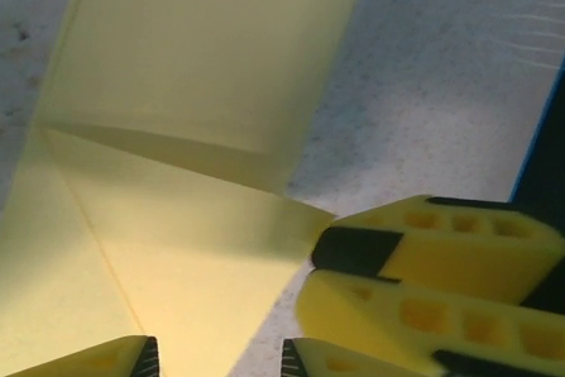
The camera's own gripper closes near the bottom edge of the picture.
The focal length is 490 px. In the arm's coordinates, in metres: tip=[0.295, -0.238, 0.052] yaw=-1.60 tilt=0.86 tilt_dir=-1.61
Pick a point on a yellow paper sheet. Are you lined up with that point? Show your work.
Yellow paper sheet: pixel (147, 223)
Where the gripper would land if lowered vertically: (89, 270)
Gap right in the image ≈ 0.019 m
Gap up in the image ≈ 0.005 m
Image right, in the arm's axes = (cos(yaw), sin(yaw)) = (cos(-1.60), sin(-1.60)) = (-0.029, -1.000)
Image up, in the arm's axes = (-sin(yaw), cos(yaw)) = (1.000, -0.029)
Move = gap right * image right + gap up * image up = 0.019 * (-0.029, -1.000) + 0.005 * (1.000, -0.029) = (0.004, -0.019) m
Target = tip + move = (0.295, -0.238) + (0.004, -0.019) = (0.299, -0.257) m
Distance to move = sqrt(0.004^2 + (-0.019)^2) = 0.019 m
Lined up (within 0.02 m)? 0.019 < 0.02, so yes
